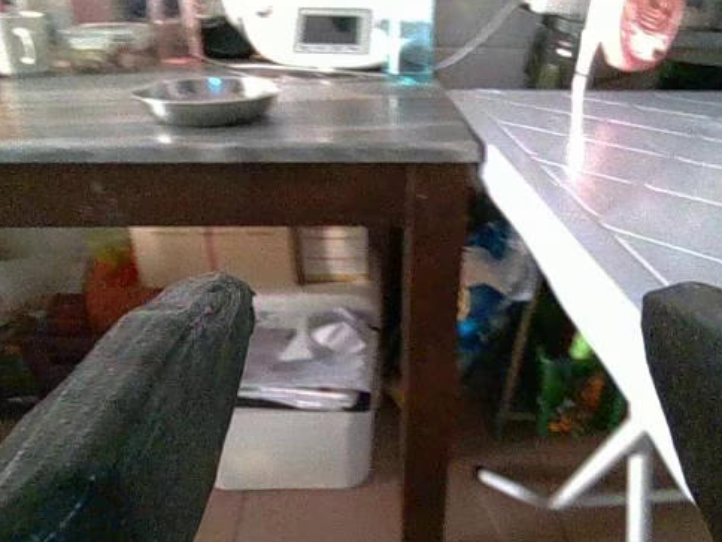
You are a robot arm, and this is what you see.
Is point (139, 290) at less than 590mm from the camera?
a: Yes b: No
b
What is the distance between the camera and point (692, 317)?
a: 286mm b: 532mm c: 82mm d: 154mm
c
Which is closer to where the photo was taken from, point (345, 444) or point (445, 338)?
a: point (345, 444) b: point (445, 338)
b
